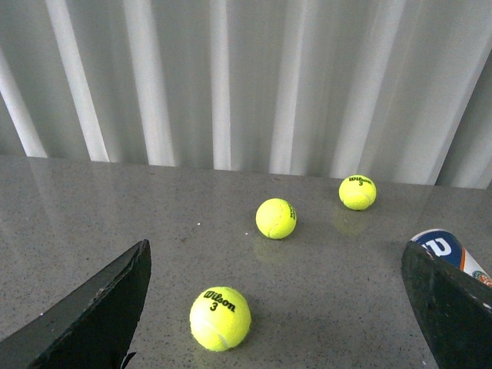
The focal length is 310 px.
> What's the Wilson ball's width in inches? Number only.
2.7
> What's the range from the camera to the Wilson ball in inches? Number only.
12.5
